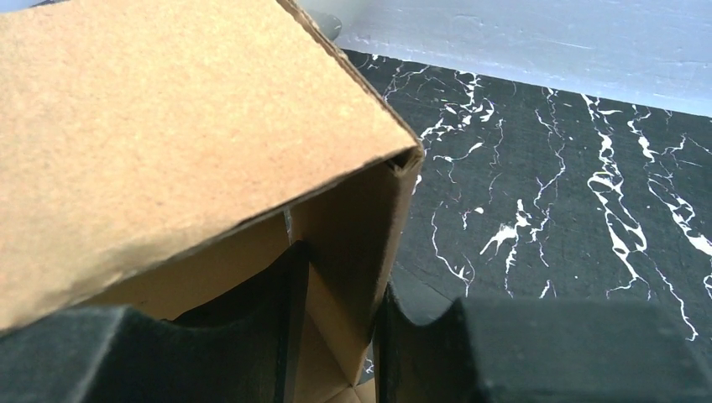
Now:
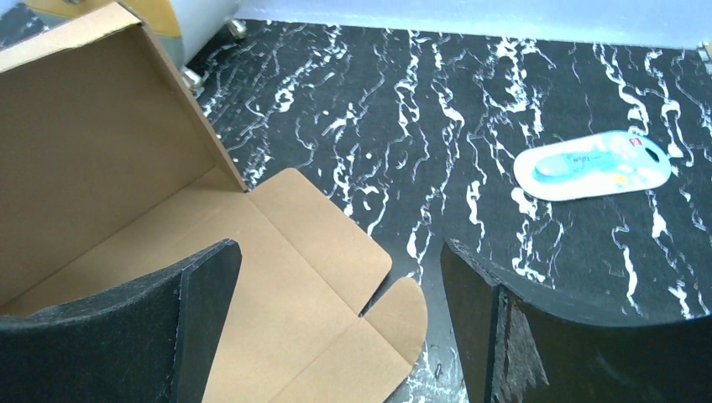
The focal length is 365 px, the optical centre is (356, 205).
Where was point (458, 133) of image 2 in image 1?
out of view
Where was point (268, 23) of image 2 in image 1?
[373, 57]
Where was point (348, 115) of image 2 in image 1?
[519, 221]
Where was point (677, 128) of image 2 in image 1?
out of view
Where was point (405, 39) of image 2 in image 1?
[579, 106]
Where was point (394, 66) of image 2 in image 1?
[575, 146]
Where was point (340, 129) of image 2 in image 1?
[509, 246]
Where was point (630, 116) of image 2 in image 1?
out of view
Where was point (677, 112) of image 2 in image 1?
out of view
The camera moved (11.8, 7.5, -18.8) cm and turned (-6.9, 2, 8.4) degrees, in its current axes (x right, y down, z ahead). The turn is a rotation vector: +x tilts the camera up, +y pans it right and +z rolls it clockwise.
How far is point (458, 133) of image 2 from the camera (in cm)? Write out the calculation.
Same point in image 1: out of view, so can't triangulate
Depth by eye ≈ 43.1 cm
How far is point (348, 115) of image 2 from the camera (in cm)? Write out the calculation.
Same point in image 1: (519, 221)
Lens distortion: small
With the camera's turn undone = (519, 221) rotated by (6.9, -2, -8.4) degrees = (502, 154)
Parallax in x = 502 - 348 = 154 px
Pixels from centre = 502 - 356 = 146 px
Depth = (focal length · move right - pixels from centre · move ahead) / parallax = (365 · 11.8 - 146 · (-18.8)) / 154 = (4307 - (-2744.8)) / 154 = 7051.8 / 154 = 45.8 cm
